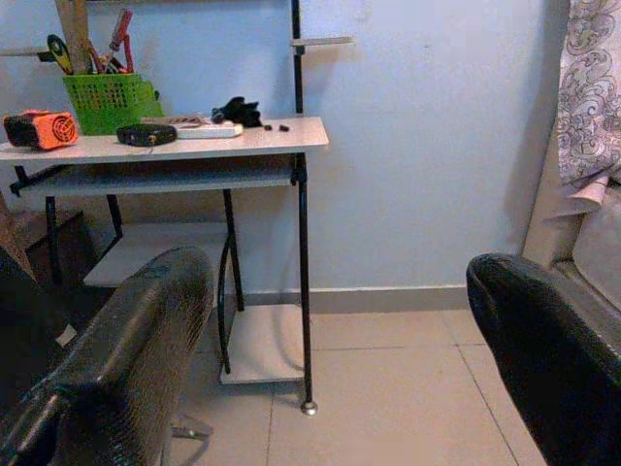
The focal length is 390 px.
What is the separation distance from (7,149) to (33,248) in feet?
0.860

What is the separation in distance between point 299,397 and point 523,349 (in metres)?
1.037

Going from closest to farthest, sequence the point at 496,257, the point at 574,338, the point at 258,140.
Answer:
the point at 574,338
the point at 496,257
the point at 258,140

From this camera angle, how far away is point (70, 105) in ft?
3.438

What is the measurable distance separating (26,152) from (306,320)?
64.7 centimetres

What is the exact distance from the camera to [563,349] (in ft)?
0.219

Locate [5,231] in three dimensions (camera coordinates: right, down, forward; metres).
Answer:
(-0.619, 0.006, 0.794)

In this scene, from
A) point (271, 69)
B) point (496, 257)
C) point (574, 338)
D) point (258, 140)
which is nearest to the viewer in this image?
point (574, 338)

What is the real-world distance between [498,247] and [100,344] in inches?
50.84

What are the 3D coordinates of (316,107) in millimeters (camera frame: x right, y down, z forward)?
(16, -316, 1024)

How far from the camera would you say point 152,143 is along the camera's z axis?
72.0cm

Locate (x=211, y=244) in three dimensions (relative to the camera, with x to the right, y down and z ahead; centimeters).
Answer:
(-26.3, 4.1, 103.5)

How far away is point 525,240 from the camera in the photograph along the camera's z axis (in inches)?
46.47

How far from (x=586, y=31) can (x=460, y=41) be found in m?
0.273

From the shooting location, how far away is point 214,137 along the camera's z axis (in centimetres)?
76.7

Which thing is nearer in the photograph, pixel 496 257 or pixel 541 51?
pixel 496 257

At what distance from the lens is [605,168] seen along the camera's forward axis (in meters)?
0.918

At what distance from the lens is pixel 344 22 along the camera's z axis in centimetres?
94.3

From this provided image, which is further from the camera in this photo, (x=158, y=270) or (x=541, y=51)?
(x=541, y=51)

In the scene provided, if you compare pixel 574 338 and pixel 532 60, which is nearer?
pixel 574 338

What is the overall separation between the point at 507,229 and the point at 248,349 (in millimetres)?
833

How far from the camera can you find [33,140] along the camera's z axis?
2.301 ft

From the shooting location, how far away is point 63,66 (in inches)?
31.27
